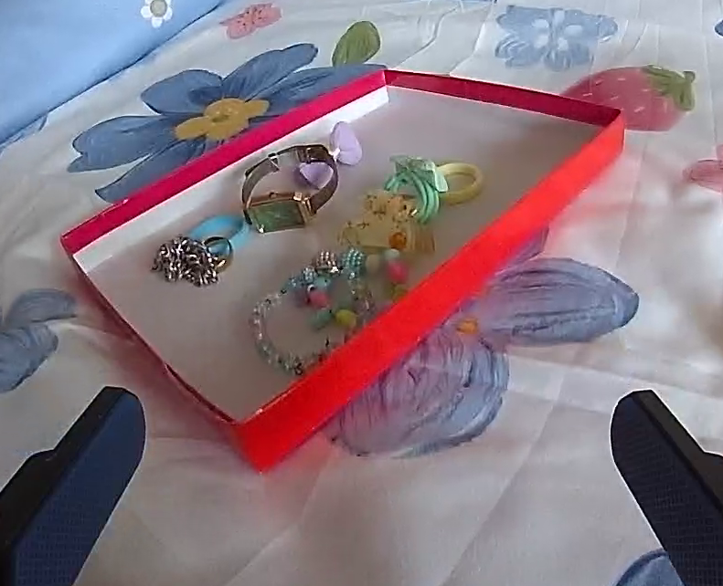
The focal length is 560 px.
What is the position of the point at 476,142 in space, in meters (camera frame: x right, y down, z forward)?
(0.077, -0.099, 0.359)

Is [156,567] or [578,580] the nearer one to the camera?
[578,580]

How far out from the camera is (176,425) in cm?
19.9

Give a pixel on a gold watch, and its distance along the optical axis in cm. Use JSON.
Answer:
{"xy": [285, 198], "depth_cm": 30.4}

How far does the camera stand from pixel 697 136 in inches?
12.13

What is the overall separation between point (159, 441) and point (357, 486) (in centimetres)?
7.5

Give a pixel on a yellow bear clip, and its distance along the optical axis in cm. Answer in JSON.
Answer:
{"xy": [381, 220], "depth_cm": 26.8}

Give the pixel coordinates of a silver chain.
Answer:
(186, 260)

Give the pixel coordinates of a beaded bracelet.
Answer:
[312,311]

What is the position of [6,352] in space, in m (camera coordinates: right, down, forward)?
(-0.160, 0.031, 0.218)

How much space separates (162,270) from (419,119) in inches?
8.60

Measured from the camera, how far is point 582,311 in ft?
0.717

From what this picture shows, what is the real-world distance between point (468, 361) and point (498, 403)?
26mm

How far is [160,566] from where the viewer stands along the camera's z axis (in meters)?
0.147

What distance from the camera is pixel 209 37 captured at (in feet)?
2.012

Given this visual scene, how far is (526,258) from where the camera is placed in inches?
10.17

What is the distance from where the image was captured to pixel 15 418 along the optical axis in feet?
0.637

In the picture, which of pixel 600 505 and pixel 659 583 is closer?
pixel 659 583

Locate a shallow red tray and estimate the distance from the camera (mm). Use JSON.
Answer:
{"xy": [436, 279], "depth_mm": 218}

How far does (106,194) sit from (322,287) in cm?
22.8

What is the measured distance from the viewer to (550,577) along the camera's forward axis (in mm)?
130

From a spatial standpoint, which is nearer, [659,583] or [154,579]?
[659,583]
